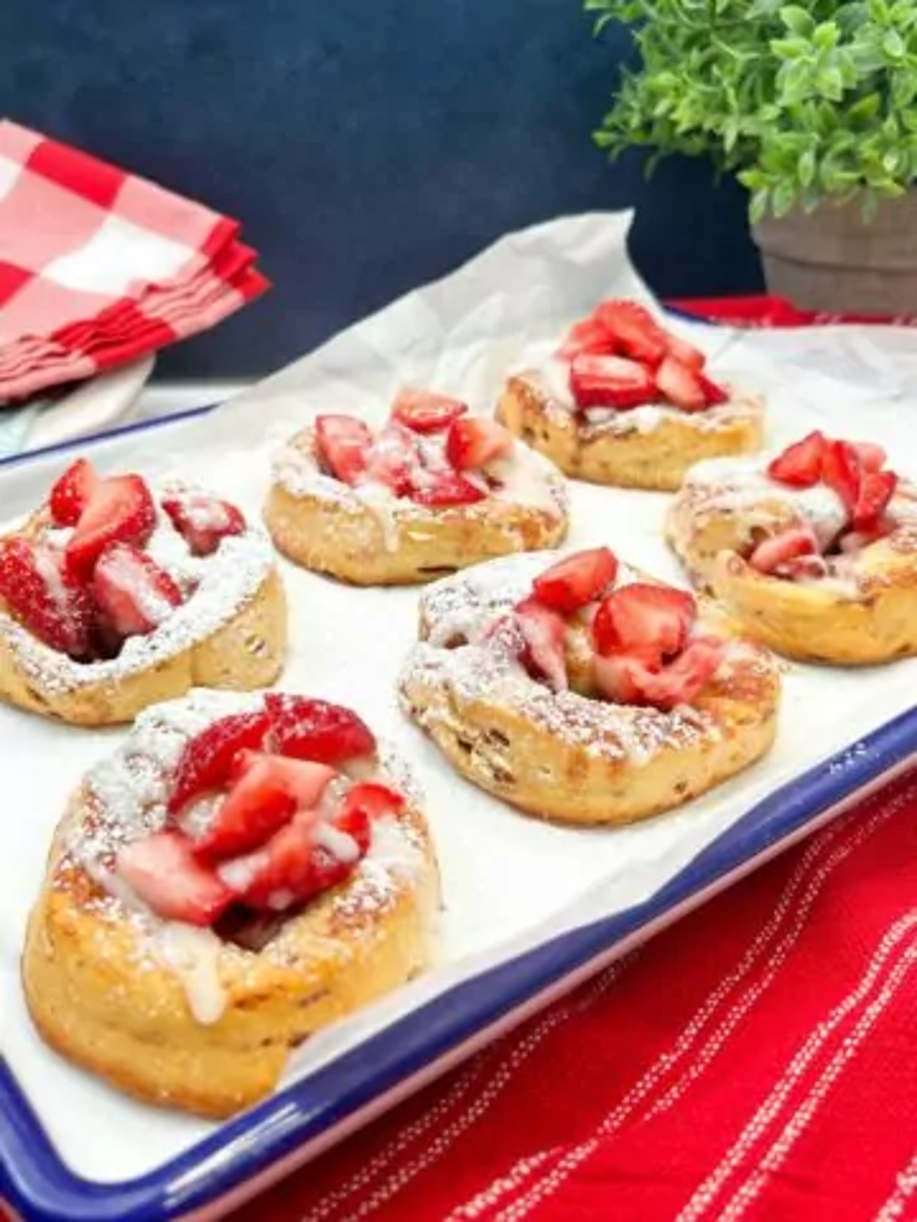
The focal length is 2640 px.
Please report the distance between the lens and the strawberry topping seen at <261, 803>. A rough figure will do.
495 mm
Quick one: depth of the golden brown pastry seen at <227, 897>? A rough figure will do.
491 mm
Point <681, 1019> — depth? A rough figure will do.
527 mm
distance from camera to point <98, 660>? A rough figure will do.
616 mm
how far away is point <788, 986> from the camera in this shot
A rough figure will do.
536 mm
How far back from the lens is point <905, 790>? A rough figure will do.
600 mm
